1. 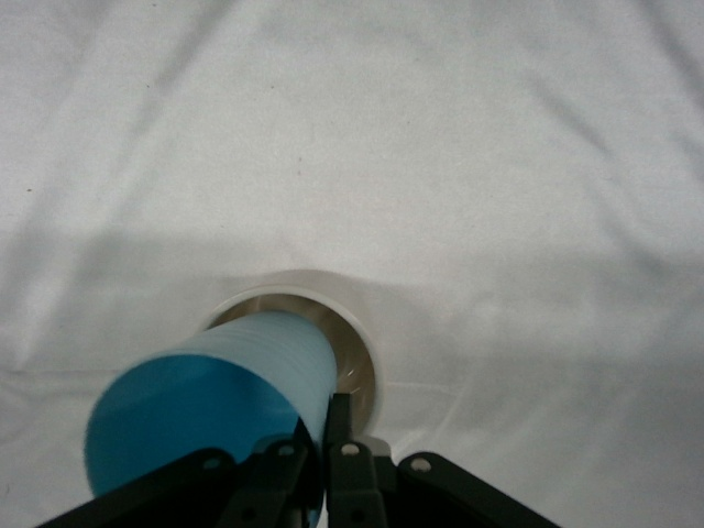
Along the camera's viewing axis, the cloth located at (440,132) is 260 millimetres out.
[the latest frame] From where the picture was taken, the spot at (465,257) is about 269 millimetres away.
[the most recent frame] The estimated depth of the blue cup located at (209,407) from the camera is 196 millimetres.
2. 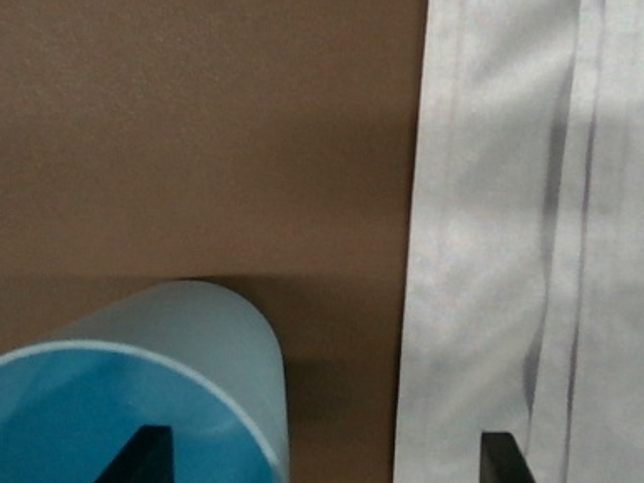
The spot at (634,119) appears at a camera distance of 188 millimetres.
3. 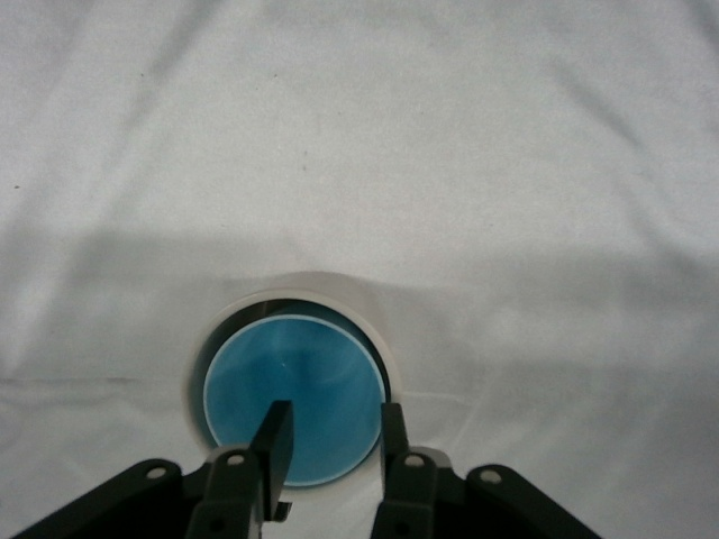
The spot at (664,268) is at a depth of 252 millimetres.
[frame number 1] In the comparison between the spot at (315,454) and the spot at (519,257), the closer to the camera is the spot at (315,454).
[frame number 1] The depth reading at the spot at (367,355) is 273 millimetres.
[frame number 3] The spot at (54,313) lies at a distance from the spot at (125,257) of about 60 millimetres.
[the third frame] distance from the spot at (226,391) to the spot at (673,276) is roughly 254 millimetres
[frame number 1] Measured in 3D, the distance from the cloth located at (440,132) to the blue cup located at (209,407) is 200 millimetres.
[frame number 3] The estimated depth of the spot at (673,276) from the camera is 252 millimetres.
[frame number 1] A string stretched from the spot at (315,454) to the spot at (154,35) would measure 262 millimetres.
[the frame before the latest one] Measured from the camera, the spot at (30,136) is 199 millimetres away.
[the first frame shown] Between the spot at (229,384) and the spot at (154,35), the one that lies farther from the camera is the spot at (154,35).
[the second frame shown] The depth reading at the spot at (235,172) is 199 millimetres.
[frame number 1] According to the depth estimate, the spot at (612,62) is 251 millimetres from the camera.
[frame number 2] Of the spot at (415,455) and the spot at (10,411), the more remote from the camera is the spot at (415,455).
